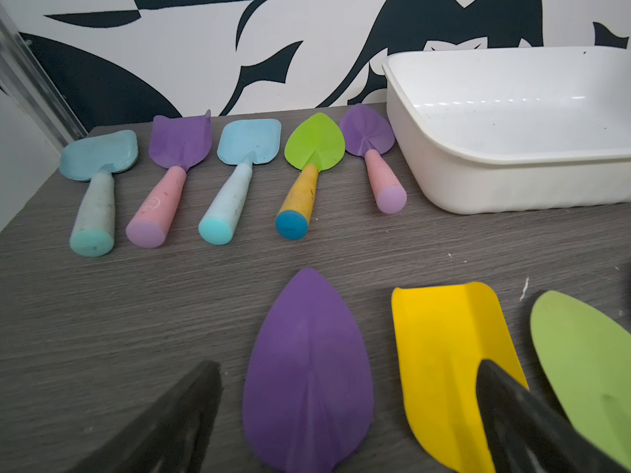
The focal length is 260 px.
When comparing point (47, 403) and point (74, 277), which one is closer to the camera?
point (47, 403)

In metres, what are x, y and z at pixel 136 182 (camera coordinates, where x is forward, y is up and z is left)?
(0.303, 0.055, 0.190)

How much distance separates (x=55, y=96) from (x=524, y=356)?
58.0 centimetres

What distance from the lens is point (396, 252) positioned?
216mm

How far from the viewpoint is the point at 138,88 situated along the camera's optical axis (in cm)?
39.5

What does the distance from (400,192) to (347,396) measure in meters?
0.143

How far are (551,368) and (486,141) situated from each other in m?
0.259

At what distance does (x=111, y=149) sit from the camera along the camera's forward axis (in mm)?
314

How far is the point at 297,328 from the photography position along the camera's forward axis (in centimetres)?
16.9

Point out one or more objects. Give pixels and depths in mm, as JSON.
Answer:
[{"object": "purple leaf-shaped shovel", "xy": [308, 348], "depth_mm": 162}]

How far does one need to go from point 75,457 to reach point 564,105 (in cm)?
61.4

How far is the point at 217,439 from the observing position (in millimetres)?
146

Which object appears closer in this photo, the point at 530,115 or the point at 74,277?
the point at 74,277

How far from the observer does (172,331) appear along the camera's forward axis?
0.188m

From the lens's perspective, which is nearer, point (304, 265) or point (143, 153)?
point (304, 265)

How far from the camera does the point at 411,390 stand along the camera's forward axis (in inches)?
5.47

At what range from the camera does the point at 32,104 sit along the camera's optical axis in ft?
1.215

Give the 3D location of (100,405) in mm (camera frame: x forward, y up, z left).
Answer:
(162, -87, 117)
